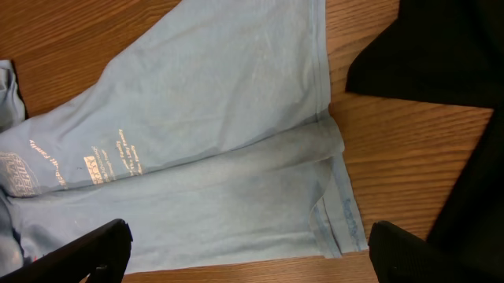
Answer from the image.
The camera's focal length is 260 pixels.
approach-axis distance from the fingertips to the black garment seen at [431, 61]: 0.166 m.
hand-cam up/down offset from the gripper's centerline to the black garment seen at [431, 61]: 0.041 m up.
side shift to align with the black garment seen at [431, 61]: 0.162 m right.
